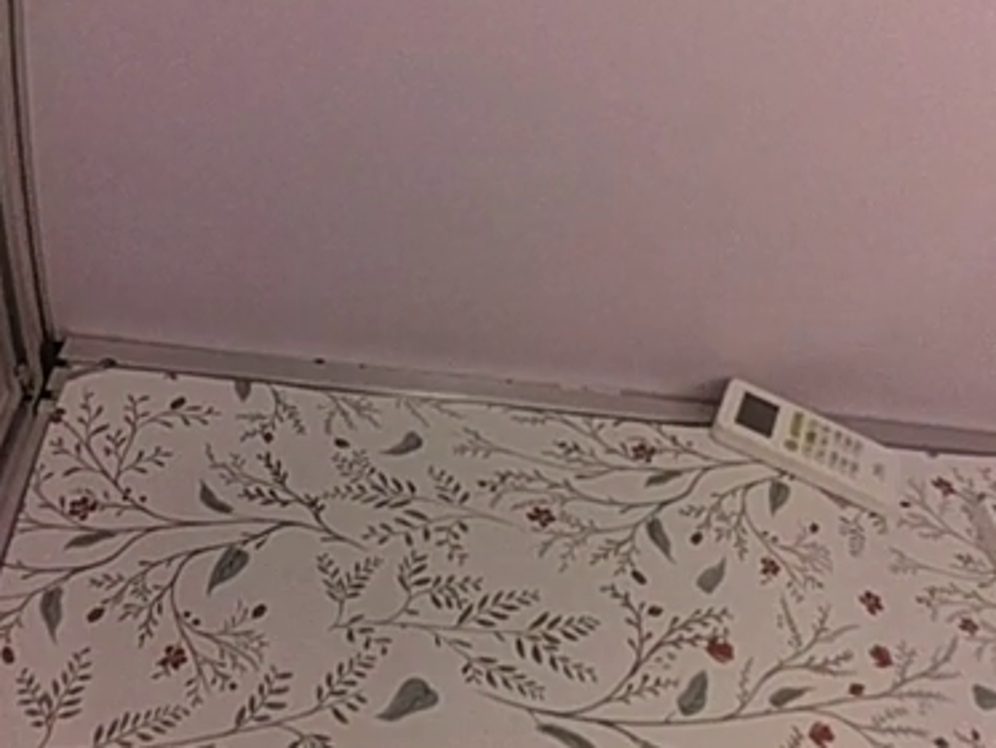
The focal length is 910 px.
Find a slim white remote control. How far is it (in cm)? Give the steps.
Pixel: (775, 431)
Edges: (721, 406), (898, 488)
Size in pixels = √((898 − 721)² + (488 − 406)²) = 195 px
Real size ≈ 13.7 cm
Depth = focal length × real size ÷ size in pixels = 910 × 13.7 ÷ 195 = 63.9 cm
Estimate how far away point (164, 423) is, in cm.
49.9
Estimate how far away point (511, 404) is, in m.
0.58
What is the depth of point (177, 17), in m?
0.41
